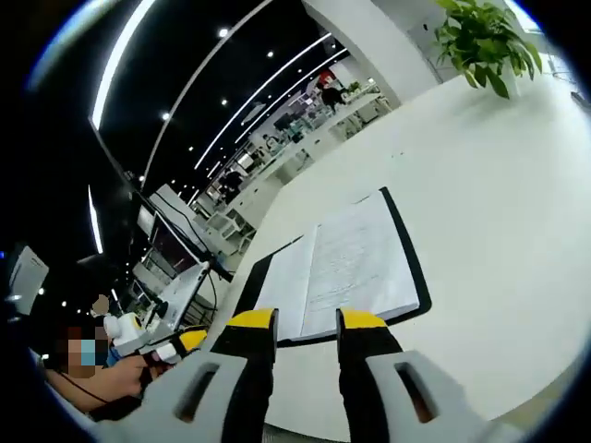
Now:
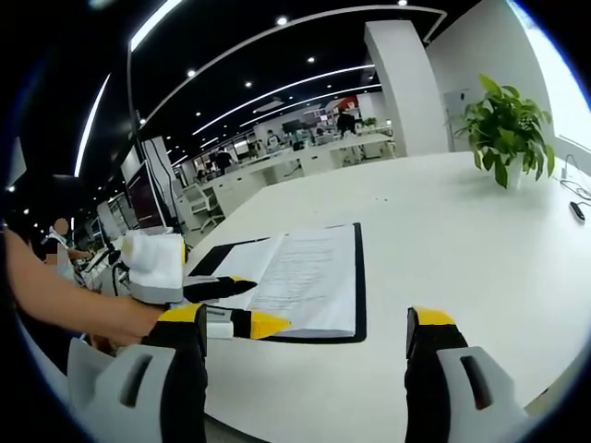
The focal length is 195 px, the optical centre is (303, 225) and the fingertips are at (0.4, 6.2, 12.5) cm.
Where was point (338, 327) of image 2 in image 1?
[401, 303]
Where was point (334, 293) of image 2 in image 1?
[386, 268]
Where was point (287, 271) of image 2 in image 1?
[332, 262]
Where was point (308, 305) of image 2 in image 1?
[364, 289]
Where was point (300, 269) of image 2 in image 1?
[344, 255]
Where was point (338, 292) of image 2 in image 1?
[389, 266]
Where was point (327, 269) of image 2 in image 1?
[370, 246]
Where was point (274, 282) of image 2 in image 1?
[323, 278]
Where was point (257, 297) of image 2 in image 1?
[311, 299]
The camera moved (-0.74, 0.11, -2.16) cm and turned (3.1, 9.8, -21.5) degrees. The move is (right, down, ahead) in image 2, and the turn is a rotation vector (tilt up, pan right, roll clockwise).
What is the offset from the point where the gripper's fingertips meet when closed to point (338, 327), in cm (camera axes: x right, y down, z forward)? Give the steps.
In image 1: (401, 303)
Lens distortion: too large to triangulate
Estimated depth ≈ 23.1 cm
Right of the camera ≈ 4.7 cm
Down from the camera ≈ 13.4 cm
Offset = (right, down, depth) − fingertips = (4.7, 13.4, 23.1) − (0.4, 6.2, 12.5) = (4.3, 7.2, 10.6) cm
Would closing now pinch that exact spot? no
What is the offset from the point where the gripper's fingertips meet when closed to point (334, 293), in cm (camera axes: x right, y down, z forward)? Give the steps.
In image 1: (386, 268)
Lens distortion: small
Corrected for the turn = (386, 268) rotated by (-3.1, -9.8, 21.5) degrees = (328, 297)
Parallax in x = 328 − 334 = -6 px, too small to triangulate
Estimated depth ≈ 28.9 cm
Right of the camera ≈ 4.9 cm
Down from the camera ≈ 10.5 cm
Offset = (right, down, depth) − fingertips = (4.9, 10.5, 28.9) − (0.4, 6.2, 12.5) = (4.5, 4.3, 16.4) cm
Would closing now pinch that exact spot? no
